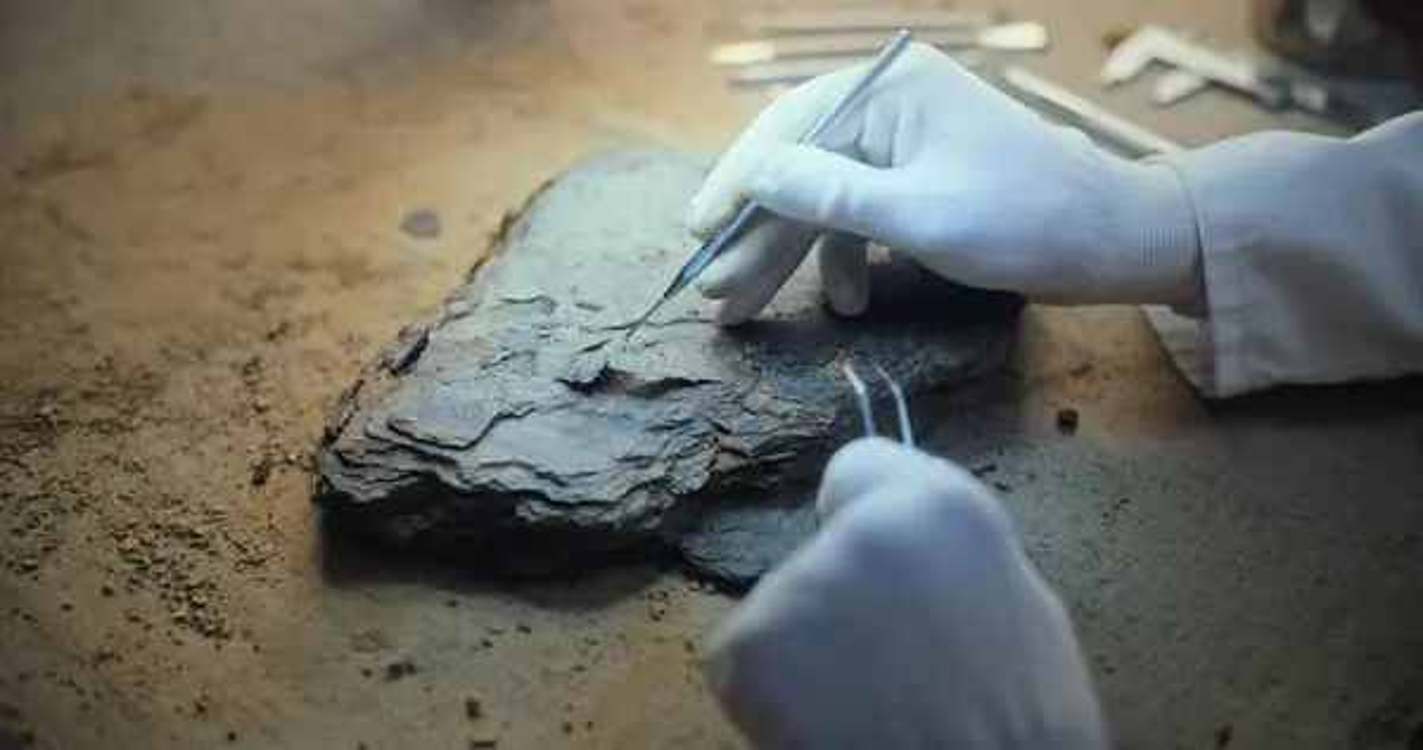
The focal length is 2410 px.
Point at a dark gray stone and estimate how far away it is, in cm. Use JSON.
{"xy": [639, 407], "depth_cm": 83.9}
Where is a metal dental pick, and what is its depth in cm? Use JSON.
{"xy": [807, 138], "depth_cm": 86.5}
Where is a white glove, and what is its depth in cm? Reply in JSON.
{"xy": [945, 198], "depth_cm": 83.6}
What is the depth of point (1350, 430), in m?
0.879
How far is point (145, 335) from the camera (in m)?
0.932
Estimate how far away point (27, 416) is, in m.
0.894
